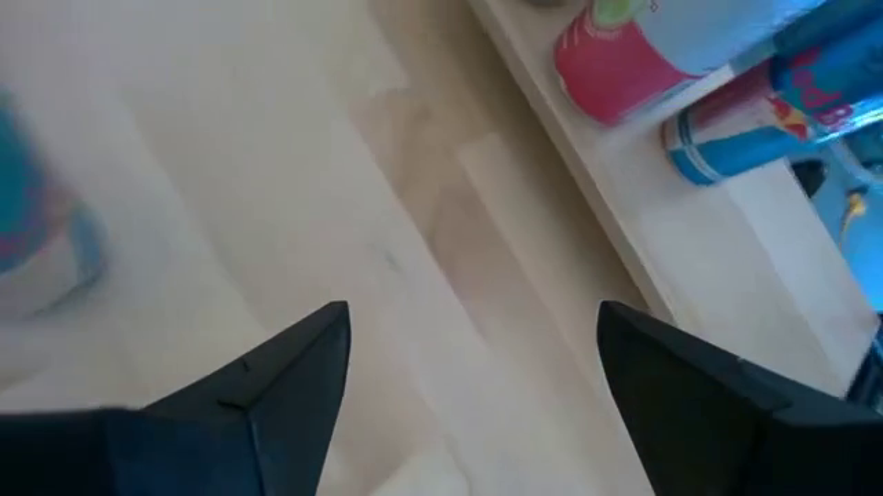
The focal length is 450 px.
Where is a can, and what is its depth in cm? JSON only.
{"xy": [805, 98], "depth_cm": 20.5}
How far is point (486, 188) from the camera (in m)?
0.277
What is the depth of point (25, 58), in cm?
20.1
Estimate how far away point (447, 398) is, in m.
0.230
